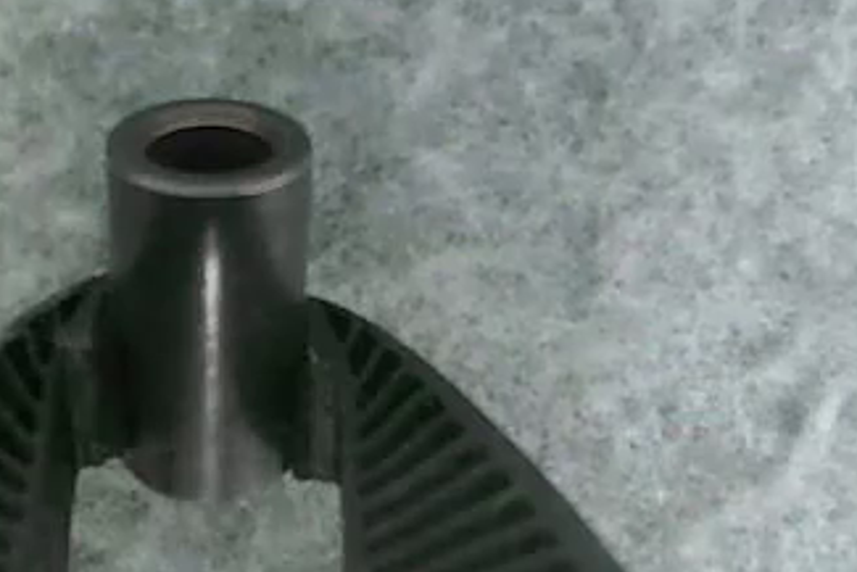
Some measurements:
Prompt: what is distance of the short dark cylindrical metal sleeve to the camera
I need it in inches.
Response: Looks like 4.4 in.

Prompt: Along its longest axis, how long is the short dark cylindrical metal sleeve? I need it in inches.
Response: 1.6 in end to end.

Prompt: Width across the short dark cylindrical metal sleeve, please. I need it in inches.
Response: 0.8 in, roughly.

